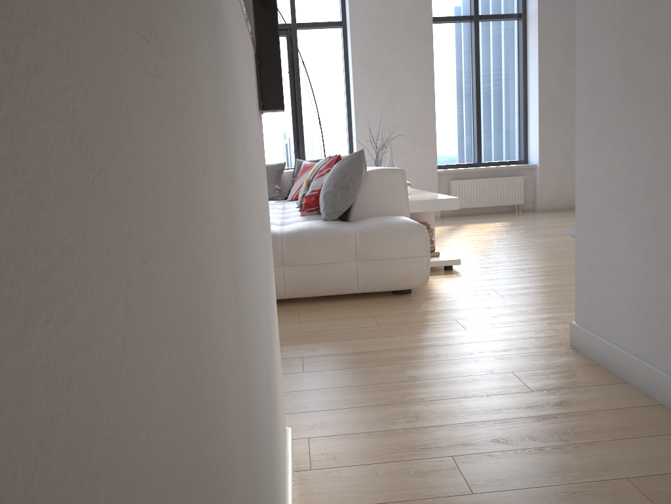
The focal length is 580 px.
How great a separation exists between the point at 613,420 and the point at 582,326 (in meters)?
0.63

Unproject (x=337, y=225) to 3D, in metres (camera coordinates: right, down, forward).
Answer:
(0.01, -0.15, 3.34)

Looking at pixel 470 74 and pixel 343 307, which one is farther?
pixel 470 74

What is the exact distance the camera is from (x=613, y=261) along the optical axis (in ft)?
6.62

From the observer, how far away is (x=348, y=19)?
22.7 ft

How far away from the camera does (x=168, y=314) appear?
243 mm

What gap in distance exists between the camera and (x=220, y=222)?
1.45 ft

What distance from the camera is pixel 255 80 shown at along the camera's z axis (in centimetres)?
119

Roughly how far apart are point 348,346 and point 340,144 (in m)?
5.35

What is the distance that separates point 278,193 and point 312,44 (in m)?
2.47

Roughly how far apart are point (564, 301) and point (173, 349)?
10.0 feet

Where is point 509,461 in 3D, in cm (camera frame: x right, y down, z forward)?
(45, 54, 150)

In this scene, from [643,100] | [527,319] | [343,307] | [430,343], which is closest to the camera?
[643,100]

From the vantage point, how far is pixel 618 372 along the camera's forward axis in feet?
6.58

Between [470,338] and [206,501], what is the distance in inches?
91.1

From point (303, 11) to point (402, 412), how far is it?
6.50m

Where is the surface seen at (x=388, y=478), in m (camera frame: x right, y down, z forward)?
(0.13, 0.57, 1.45)

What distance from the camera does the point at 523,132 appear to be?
759cm

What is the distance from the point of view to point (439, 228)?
6.32m

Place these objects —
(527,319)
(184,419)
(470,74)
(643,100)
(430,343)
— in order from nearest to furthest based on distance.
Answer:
(184,419), (643,100), (430,343), (527,319), (470,74)

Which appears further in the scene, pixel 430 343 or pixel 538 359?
pixel 430 343

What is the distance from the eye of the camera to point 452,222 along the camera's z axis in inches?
267
